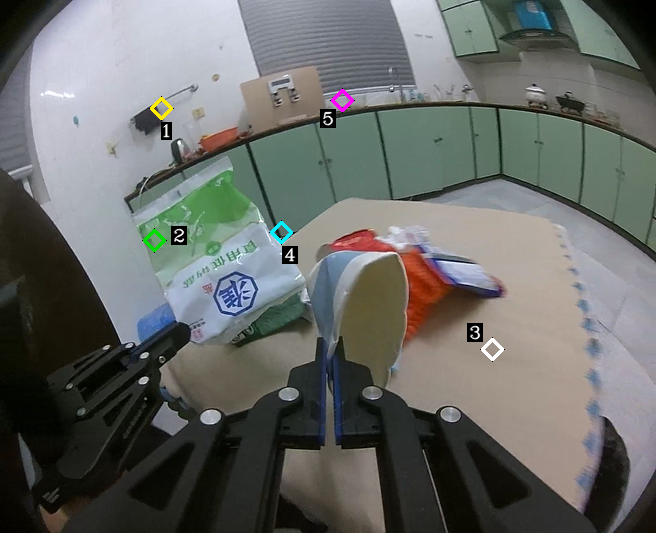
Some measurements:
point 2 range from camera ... 0.20 m
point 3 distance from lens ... 0.21 m
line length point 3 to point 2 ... 0.36 m
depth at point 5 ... 1.75 m
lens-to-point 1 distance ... 1.33 m
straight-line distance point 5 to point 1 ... 1.52 m
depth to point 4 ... 1.69 m
